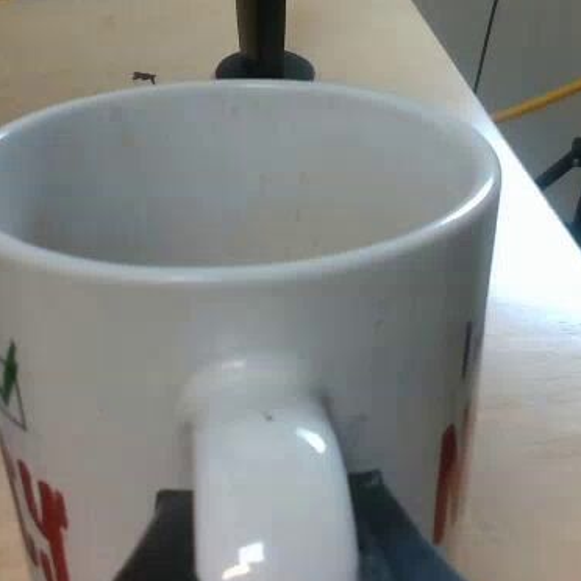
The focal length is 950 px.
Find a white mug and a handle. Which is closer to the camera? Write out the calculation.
White mug: at (224, 278), depth ≈ 11.4 cm
Handle: at (275, 547), depth ≈ 9.0 cm
Comparison: 9.0 < 11.4
Answer: handle
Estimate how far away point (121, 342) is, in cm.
11.8
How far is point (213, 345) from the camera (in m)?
0.12
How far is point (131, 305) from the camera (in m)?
0.12
